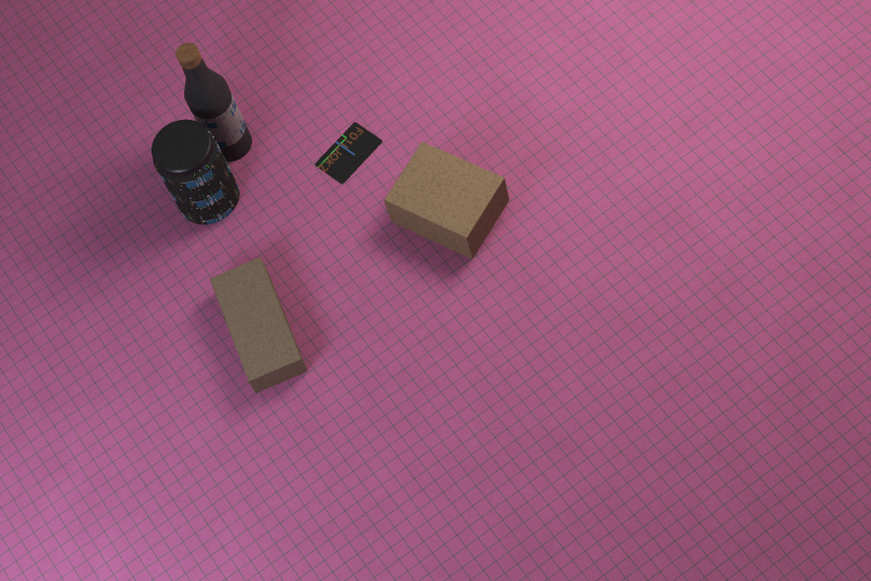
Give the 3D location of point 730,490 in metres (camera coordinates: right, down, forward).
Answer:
(0.361, 0.245, 2.126)

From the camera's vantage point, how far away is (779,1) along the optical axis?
2423 mm

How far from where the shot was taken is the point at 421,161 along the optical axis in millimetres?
2322

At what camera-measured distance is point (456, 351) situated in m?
2.261

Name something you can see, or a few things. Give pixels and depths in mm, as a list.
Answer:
- box (447,200): 2290 mm
- jar (195,172): 2279 mm

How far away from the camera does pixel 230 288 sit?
230.3 cm

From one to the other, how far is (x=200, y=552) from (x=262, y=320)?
0.311 metres

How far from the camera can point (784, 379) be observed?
7.150 ft

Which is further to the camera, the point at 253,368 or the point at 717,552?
the point at 253,368

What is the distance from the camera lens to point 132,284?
7.794 feet

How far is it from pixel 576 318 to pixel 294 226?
0.414 m

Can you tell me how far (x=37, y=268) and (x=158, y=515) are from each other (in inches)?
16.46

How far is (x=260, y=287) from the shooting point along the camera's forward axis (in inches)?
90.45

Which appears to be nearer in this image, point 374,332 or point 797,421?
point 797,421

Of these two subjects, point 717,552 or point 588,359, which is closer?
point 717,552

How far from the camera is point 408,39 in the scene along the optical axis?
8.156ft

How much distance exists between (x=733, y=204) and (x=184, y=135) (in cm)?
73.0

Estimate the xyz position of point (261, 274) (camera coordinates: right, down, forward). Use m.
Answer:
(-0.230, -0.021, 2.306)
